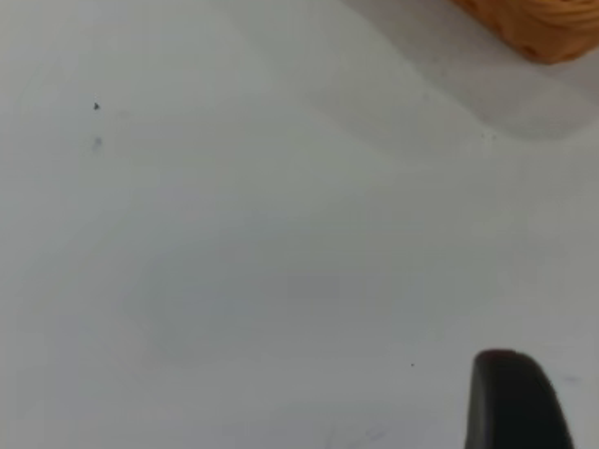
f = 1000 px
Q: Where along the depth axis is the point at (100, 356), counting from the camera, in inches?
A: 18.0 inches.
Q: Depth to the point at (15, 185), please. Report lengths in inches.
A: 19.5 inches.
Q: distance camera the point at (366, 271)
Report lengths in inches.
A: 18.3 inches.
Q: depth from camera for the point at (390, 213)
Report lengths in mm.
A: 478 millimeters.
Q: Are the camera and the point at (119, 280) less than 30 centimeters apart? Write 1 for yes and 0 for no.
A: 0
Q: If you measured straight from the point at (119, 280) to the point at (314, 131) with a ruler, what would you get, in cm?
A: 12.1 centimeters.
